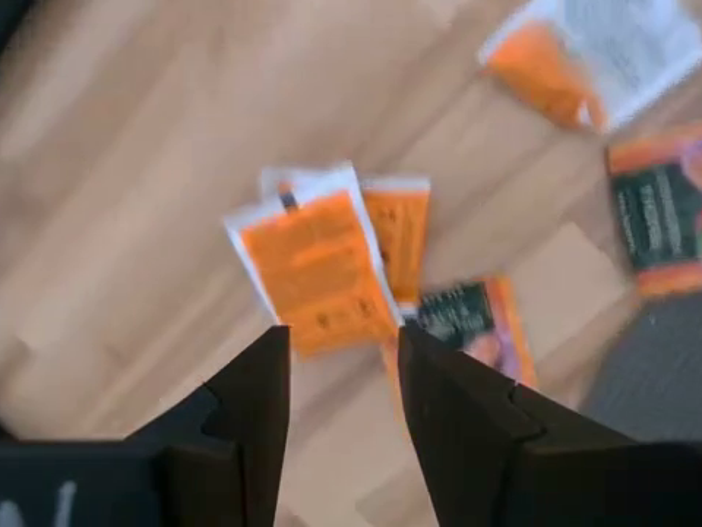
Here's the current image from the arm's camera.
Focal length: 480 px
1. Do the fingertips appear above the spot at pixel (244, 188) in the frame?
No.
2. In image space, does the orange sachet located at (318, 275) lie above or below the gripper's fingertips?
In the picture, the orange sachet located at (318, 275) is above the gripper's fingertips.
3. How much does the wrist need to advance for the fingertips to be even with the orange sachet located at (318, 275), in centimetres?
Roughly 11 cm ahead of the tips.
